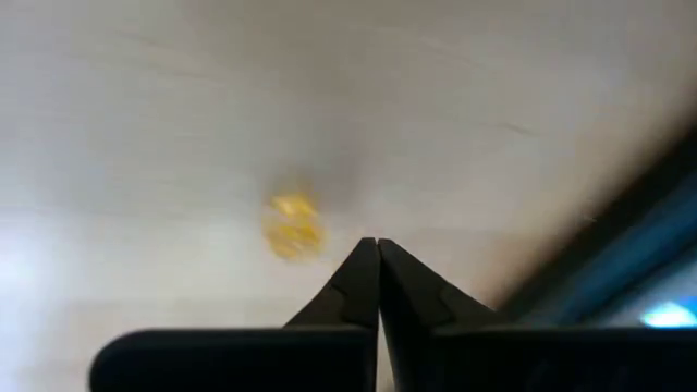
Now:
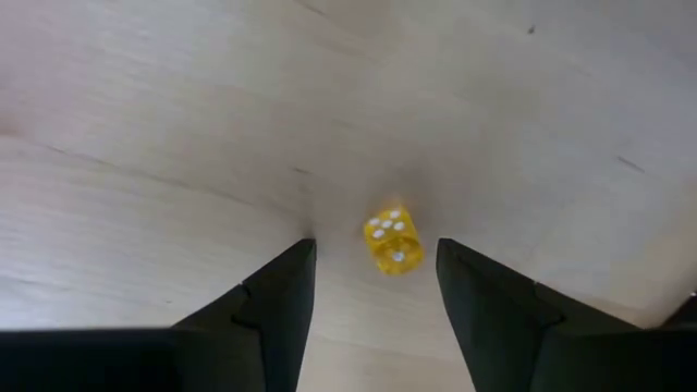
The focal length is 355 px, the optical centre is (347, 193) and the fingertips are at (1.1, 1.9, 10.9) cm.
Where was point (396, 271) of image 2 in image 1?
[293, 256]
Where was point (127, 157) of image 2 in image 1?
out of view
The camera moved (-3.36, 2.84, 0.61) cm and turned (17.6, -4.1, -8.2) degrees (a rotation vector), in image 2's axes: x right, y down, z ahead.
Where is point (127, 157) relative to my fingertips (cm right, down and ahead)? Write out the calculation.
Match in image 1: out of view, so can't triangulate
Depth by eye: about 9.0 cm
Right of the camera = (x - centre x) * depth / focal length = (127 - 347) * 9.0 / 355 = -5.6 cm
Down from the camera = (y - centre y) * depth / focal length = (157 - 193) * 9.0 / 355 = -0.9 cm
Offset = (right, down, depth) - fingertips = (-5.6, -0.9, 9.0) - (1.1, 1.9, 10.9) = (-6.7, -2.8, -1.9) cm
Would the fingertips close on that exact spot? no
